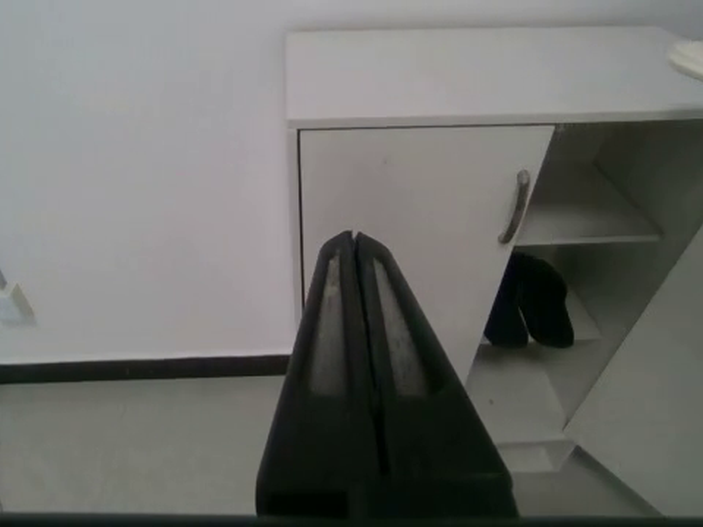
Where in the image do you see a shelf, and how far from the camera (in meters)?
(588, 227), 0.695 meters

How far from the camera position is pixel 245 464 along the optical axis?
3.332 ft

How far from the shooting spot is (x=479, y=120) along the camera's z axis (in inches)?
18.48

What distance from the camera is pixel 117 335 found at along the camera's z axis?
3.403 ft

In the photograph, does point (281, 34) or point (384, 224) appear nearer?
point (384, 224)

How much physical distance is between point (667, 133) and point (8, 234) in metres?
1.079

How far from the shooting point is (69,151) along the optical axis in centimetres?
74.3

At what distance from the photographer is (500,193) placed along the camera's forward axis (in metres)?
0.533

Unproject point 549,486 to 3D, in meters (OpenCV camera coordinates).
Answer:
(0.419, 0.474, 1.046)

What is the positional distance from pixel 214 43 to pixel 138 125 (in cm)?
17.9

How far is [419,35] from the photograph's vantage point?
2.150ft

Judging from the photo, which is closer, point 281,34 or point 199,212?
point 281,34

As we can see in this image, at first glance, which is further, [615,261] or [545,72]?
[615,261]

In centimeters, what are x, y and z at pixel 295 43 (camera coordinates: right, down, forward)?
(-7.4, -28.8, 62.8)

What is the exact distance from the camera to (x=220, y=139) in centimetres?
76.0

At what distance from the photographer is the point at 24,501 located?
90.6cm

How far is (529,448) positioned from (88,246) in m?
0.999

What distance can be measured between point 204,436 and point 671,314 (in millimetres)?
905
